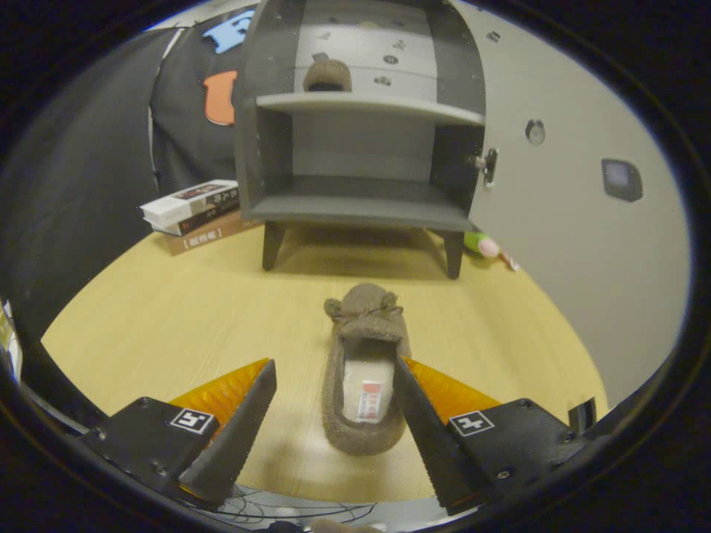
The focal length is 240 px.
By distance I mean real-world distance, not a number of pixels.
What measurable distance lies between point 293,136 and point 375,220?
14.43 inches

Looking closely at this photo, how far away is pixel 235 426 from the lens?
6.7 centimetres

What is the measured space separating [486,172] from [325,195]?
10.61 inches

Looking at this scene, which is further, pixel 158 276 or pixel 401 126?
pixel 401 126

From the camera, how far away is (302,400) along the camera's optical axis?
7.76 inches

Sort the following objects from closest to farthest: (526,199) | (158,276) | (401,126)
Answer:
(526,199), (158,276), (401,126)

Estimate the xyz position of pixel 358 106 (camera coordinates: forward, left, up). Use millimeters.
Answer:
(301, -14, 298)

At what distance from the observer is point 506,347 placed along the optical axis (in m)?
0.273

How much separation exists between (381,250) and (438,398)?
0.429m

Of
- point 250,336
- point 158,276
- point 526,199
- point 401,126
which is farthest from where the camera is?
point 401,126

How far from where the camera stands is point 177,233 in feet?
1.381

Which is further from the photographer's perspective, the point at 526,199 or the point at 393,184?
the point at 393,184

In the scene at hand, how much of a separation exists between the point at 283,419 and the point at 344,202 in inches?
13.87

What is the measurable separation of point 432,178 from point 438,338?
43.4 cm

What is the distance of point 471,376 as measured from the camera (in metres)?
0.230

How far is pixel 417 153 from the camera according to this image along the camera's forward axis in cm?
51.7

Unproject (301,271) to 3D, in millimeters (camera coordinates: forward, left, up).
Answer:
(425, 97, -10)

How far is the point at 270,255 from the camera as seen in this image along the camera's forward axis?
0.407 meters

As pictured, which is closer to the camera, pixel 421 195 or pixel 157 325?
pixel 157 325

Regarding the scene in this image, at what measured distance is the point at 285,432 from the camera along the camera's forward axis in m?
0.159

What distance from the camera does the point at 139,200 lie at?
61.7cm

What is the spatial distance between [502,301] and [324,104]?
492 millimetres

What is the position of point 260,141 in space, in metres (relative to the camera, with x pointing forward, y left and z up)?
(0.310, 0.147, 0.232)
